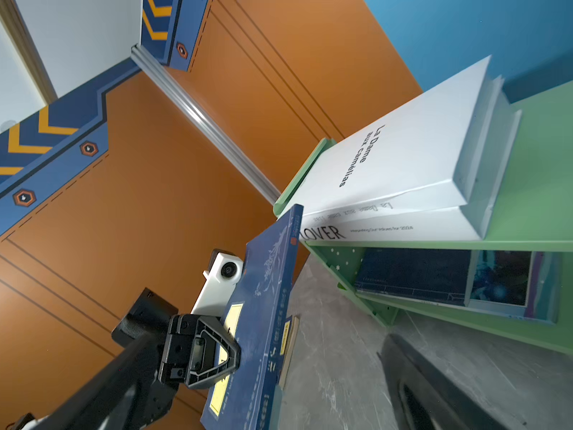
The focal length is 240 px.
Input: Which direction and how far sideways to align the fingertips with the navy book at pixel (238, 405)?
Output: Left 2.1 cm.
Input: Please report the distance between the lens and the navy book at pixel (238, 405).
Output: About 19.2 cm.
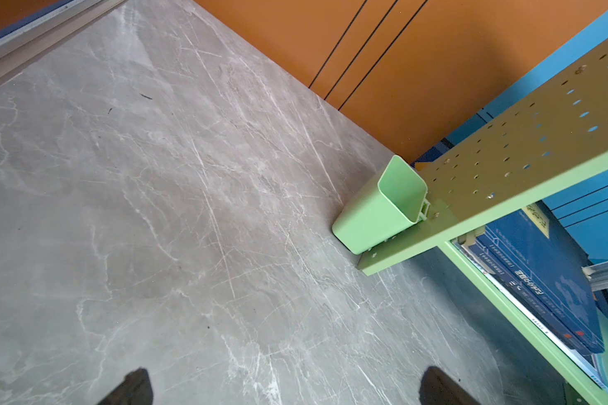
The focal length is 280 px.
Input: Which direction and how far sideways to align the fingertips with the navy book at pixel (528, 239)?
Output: Right 28.9 cm.
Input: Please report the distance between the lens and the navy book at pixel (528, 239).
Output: About 33.0 cm.
